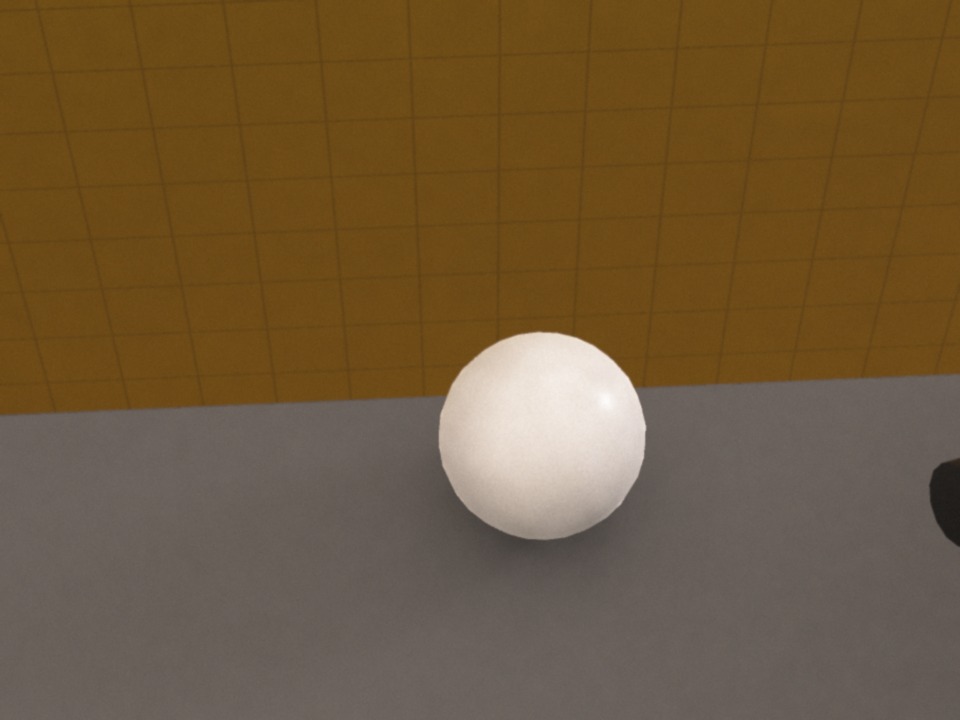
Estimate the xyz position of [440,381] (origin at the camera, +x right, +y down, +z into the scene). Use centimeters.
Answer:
(-2.3, 1.3, 133.6)

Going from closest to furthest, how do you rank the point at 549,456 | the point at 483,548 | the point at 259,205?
the point at 549,456 → the point at 483,548 → the point at 259,205

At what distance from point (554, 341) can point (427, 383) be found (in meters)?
0.68

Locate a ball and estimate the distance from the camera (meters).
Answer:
(542, 436), 0.644 meters

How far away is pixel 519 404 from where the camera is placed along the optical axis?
0.65 meters

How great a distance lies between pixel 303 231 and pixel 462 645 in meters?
0.57

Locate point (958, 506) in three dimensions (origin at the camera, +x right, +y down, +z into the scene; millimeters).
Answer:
(118, 36, 560)

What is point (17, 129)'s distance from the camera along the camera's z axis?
3.729ft

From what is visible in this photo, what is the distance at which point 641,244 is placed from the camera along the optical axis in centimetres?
123.9

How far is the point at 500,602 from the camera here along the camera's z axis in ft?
2.22

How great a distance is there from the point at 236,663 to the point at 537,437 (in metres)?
0.11

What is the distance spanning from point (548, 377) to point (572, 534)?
5.3 centimetres

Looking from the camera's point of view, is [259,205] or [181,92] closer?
[181,92]

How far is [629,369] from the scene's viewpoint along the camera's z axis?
1336mm

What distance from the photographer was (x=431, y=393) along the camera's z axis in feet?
4.42

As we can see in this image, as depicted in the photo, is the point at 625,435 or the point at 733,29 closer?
the point at 625,435

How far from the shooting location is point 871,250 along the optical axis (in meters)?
1.25

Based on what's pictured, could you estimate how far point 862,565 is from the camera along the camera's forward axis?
68.4 centimetres
